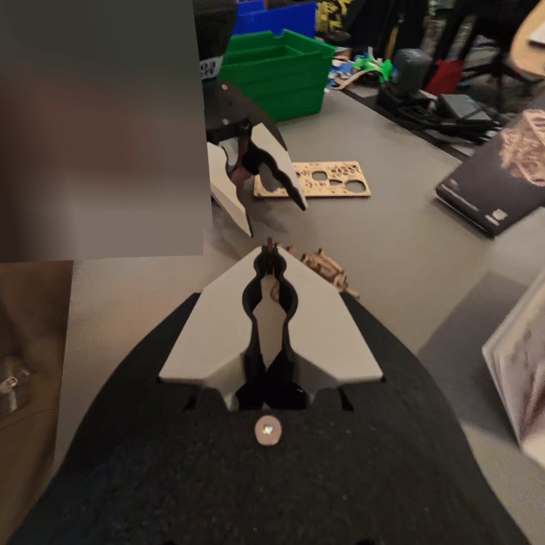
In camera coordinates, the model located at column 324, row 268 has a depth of 20.4 centimeters.
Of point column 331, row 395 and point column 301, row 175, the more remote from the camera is point column 301, row 175.
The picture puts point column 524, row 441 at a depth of 16.0 centimeters.
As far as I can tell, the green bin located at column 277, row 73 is 40.3 centimeters from the camera.
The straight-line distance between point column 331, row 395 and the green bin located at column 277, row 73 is 51.4 centimeters.
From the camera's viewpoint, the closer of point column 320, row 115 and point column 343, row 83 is point column 320, row 115.
